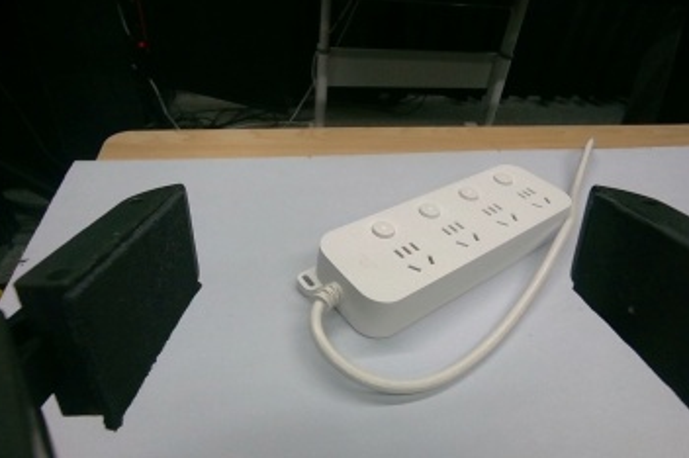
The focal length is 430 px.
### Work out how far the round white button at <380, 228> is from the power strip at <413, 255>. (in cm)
That's roughly 3.1 cm.

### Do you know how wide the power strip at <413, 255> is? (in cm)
About 7.6 cm.

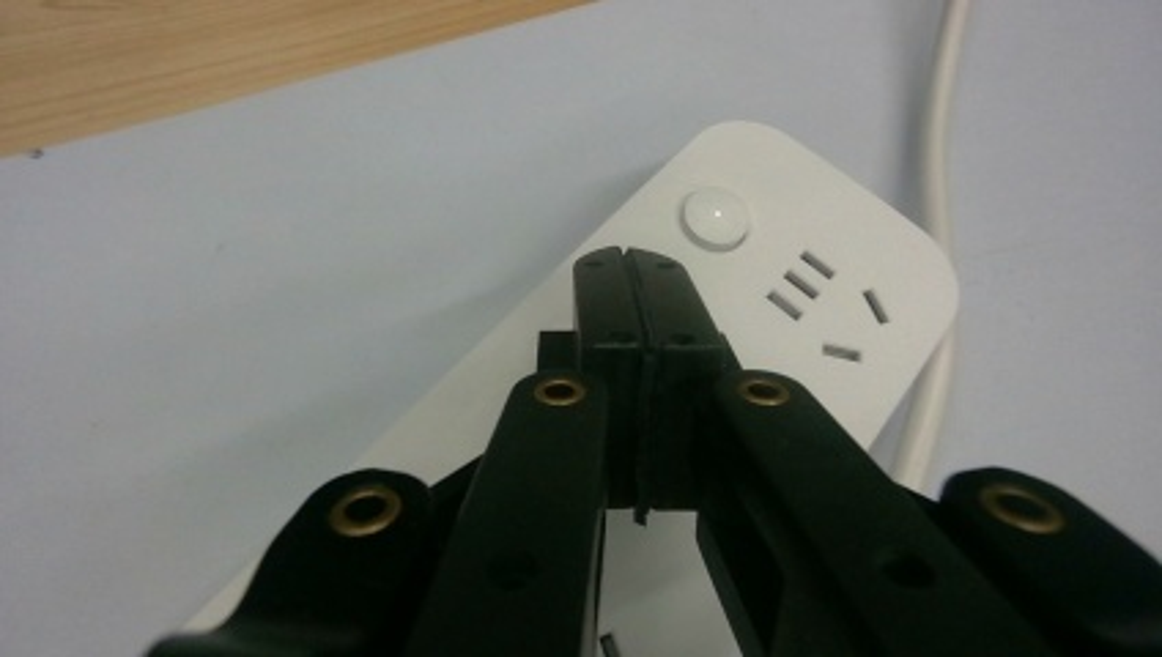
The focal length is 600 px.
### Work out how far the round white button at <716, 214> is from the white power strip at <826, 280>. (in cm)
That's roughly 2.7 cm.

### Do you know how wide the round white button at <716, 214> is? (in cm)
About 1.5 cm.

